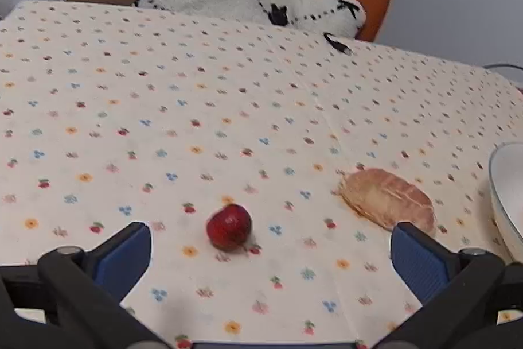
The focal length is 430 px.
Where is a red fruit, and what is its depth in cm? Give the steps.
Location: (229, 227)
Opposite edges: (211, 243), (250, 216)
Size in the image = √((250 - 211)² + (243 - 216)²) = 47 px
Actual size ≈ 2.6 cm
Distance from the camera = focal length × actual size / size in the image = 430 × 2.6 / 47 = 23.8 cm
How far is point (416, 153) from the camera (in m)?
0.365
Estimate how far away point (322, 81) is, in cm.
43.7
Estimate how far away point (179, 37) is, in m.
0.435
